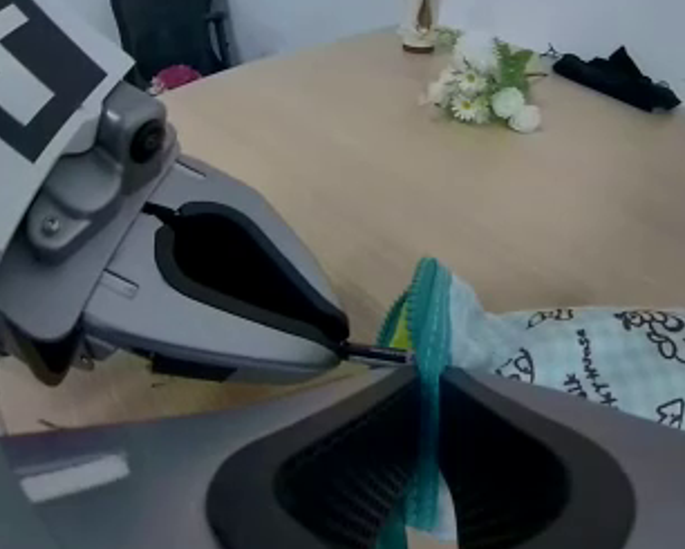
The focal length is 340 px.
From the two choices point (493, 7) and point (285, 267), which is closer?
point (285, 267)

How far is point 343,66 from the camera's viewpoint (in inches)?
21.38

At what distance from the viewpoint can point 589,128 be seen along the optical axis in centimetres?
36.9

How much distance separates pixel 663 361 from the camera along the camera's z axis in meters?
0.103

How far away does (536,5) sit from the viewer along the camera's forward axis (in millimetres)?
519

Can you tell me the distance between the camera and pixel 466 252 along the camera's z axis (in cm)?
26.0

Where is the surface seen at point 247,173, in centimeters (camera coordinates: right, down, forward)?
(-10.3, -10.3, 35.5)

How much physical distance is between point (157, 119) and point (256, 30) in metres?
1.696

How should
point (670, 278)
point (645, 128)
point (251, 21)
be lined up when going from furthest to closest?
point (251, 21), point (645, 128), point (670, 278)

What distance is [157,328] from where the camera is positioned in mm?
118

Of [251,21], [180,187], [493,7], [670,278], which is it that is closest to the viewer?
[180,187]

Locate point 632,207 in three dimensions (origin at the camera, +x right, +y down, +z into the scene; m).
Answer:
(0.300, -0.062, 0.266)

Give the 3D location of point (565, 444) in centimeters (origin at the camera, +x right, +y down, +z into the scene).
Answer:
(4.4, 3.8, 5.9)

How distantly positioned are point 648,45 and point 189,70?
5.642 feet

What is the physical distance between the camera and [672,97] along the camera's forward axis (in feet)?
1.220

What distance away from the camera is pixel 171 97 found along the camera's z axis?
51.3 cm

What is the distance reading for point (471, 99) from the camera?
1.173 feet

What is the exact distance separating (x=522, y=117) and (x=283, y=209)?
30.6 cm

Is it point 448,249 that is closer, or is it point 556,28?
point 448,249

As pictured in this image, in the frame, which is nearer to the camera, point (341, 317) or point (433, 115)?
point (341, 317)

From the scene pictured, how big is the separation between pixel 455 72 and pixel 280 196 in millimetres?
266

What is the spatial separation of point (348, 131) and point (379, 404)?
36.6cm

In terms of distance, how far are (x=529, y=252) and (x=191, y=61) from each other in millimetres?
1882
